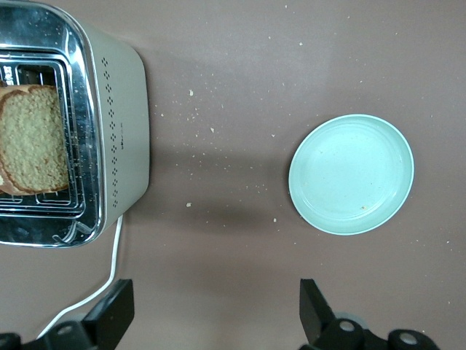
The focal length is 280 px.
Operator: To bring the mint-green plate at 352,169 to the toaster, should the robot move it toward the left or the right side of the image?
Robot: left
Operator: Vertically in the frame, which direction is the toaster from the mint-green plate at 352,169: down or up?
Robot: up
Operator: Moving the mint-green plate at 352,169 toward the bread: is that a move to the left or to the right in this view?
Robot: left
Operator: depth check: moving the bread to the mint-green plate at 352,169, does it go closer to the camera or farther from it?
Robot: farther
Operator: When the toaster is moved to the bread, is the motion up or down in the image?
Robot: down
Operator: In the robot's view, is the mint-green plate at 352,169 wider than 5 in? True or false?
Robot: true
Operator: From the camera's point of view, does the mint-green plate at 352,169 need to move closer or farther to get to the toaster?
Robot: closer
